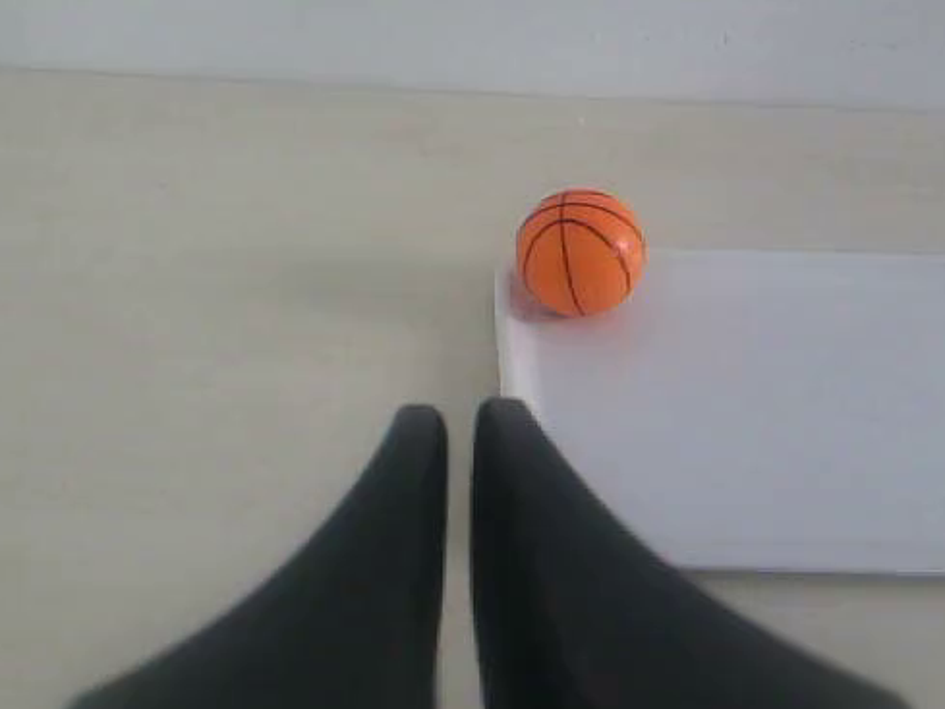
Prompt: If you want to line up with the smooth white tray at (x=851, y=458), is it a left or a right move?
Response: right

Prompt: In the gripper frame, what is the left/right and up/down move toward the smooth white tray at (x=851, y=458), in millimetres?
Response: Shift 154 millimetres right and 136 millimetres down.

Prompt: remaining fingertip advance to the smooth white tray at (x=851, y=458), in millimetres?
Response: About 229 millimetres.

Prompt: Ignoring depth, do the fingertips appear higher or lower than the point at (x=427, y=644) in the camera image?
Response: The fingertips are higher in the camera image.

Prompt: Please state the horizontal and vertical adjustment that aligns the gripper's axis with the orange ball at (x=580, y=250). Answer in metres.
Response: It's 0.052 metres right and 0.071 metres down in the gripper's frame.

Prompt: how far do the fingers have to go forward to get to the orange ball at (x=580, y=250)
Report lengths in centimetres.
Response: Around 29.4 centimetres to go.

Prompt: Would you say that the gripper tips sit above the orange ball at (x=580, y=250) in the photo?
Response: No.

